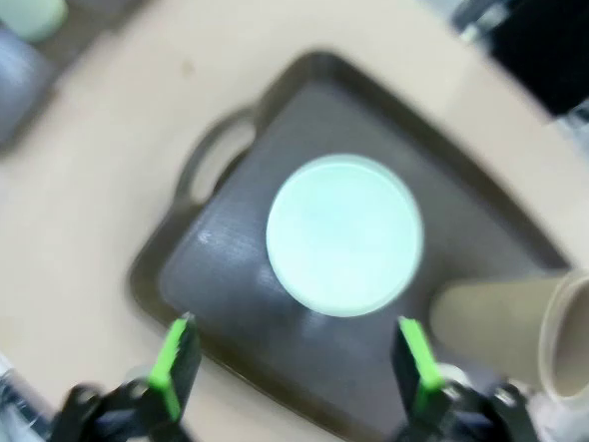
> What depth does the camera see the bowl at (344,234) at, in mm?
Roughly 257 mm
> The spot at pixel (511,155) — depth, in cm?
Roughly 34.9 cm
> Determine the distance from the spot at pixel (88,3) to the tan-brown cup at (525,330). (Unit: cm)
Roughly 48.9 cm
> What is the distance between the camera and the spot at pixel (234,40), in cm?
Roughly 32.2 cm
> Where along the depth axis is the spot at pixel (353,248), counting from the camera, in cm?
Roughly 25.7 cm
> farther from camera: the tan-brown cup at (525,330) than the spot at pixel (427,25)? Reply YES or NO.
NO
